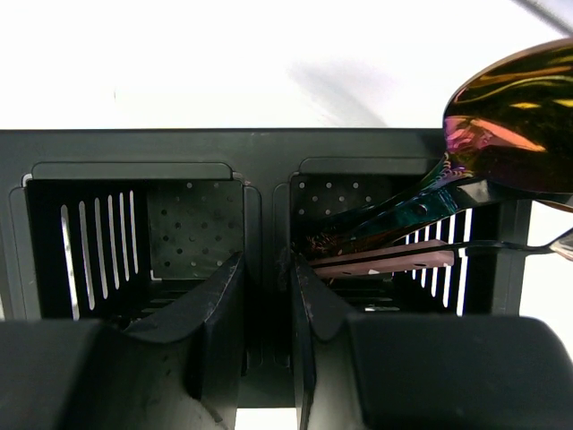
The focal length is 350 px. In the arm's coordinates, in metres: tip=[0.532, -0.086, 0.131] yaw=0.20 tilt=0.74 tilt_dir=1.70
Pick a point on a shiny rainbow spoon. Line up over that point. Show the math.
Shiny rainbow spoon: at (519, 116)
Spot straight below the gripper: (270, 260)
Gap right in the image ~ 0.066 m
Gap up in the image ~ 0.053 m
Image right, in the arm's axes = (cos(yaw), sin(yaw)) = (cos(0.20), sin(0.20)) = (0.980, 0.199)
Image up, in the arm's axes = (-sin(yaw), cos(yaw)) = (-0.199, 0.980)
Move = gap right * image right + gap up * image up = 0.066 * (0.980, 0.199) + 0.053 * (-0.199, 0.980) = (0.054, 0.065) m
New position = tip + move = (0.532, -0.086) + (0.054, 0.065) = (0.586, -0.021) m
Length of the move = sqrt(0.054**2 + 0.065**2) = 0.085 m
Lined up before moving (within 0.02 m)? 0.085 >= 0.02, so no
